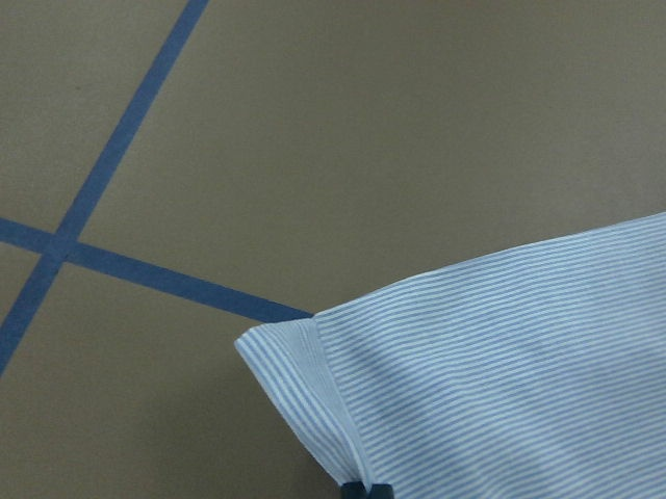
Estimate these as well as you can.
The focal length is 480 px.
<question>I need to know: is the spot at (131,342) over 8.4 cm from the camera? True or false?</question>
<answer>true</answer>
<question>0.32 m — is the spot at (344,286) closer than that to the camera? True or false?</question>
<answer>true</answer>
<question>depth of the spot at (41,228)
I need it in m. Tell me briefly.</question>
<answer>The spot at (41,228) has a depth from the camera of 0.210 m.</answer>
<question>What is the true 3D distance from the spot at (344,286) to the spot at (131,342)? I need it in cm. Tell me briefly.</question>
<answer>The distance from the spot at (344,286) to the spot at (131,342) is 9.2 cm.</answer>
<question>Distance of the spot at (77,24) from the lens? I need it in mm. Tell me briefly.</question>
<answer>In camera coordinates, the spot at (77,24) has a depth of 252 mm.</answer>
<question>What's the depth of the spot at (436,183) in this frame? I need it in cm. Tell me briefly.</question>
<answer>From where the picture was taken, the spot at (436,183) is about 24.3 cm away.</answer>
